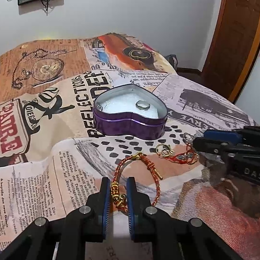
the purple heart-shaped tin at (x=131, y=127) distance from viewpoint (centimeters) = 18.7
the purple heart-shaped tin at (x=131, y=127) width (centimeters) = 9.7
